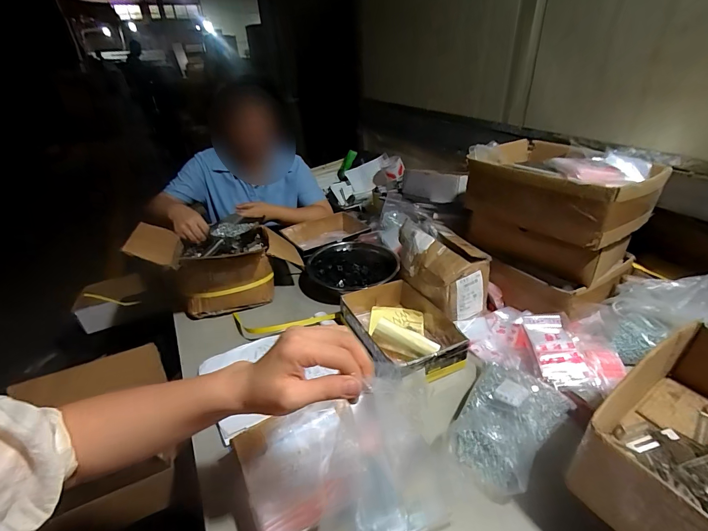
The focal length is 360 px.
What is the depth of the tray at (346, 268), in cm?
99.0
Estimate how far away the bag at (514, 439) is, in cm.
60.0
